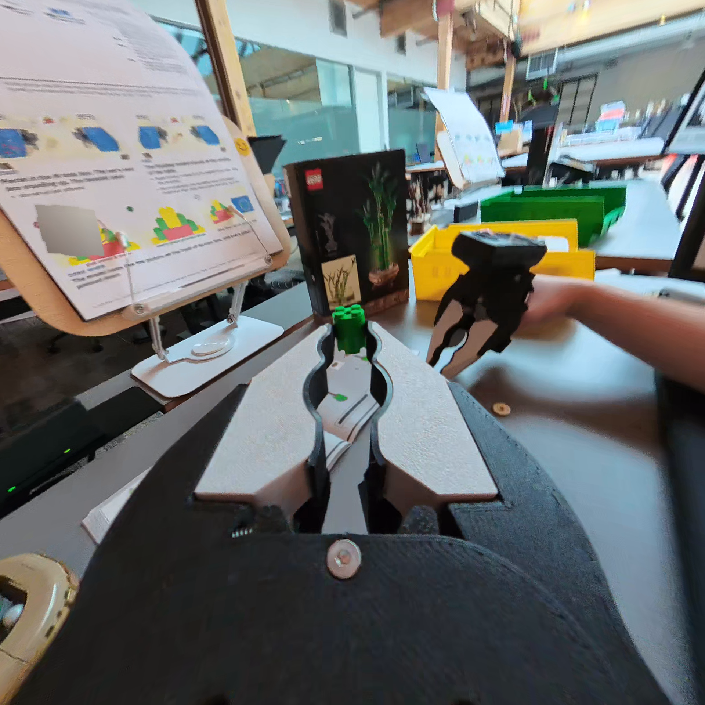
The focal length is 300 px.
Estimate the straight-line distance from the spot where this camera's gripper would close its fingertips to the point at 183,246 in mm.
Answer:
349

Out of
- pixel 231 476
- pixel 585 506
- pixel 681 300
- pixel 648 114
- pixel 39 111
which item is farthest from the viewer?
pixel 648 114

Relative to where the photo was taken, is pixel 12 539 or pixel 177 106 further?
pixel 177 106

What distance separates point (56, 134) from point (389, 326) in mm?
471

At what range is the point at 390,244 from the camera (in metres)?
0.53

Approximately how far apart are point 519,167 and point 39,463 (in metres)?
2.17

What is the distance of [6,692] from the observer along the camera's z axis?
15.5 centimetres

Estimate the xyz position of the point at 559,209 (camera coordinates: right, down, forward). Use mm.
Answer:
(499, -344, 712)

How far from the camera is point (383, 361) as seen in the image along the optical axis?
0.10 m

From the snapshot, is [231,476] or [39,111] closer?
[231,476]

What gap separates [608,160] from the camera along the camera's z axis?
57.59 inches

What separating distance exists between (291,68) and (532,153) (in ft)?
16.62

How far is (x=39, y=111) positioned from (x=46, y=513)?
16.01 inches

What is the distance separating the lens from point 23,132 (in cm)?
29.5

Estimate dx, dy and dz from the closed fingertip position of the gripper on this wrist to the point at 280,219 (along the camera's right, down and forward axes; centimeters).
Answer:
(-12.1, -21.0, 34.8)

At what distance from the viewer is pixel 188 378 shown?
45.6cm

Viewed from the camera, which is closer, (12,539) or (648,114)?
(12,539)

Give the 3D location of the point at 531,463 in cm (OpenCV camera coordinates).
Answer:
(4.2, 2.6, 7.0)

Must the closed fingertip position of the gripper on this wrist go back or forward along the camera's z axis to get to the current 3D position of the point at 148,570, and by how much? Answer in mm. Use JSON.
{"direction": "back", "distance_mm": 100}

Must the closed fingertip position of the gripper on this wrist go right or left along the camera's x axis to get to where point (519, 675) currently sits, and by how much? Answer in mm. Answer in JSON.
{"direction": "right", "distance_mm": 22}

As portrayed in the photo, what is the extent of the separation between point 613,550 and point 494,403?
0.515 feet

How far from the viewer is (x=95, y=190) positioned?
332 millimetres

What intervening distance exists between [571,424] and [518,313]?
126mm

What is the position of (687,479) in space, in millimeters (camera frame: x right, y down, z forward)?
(261, 99, 230)

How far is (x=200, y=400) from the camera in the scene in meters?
0.41

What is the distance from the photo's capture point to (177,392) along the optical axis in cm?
42.8

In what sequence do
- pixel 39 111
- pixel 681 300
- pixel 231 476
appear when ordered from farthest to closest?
pixel 681 300, pixel 39 111, pixel 231 476
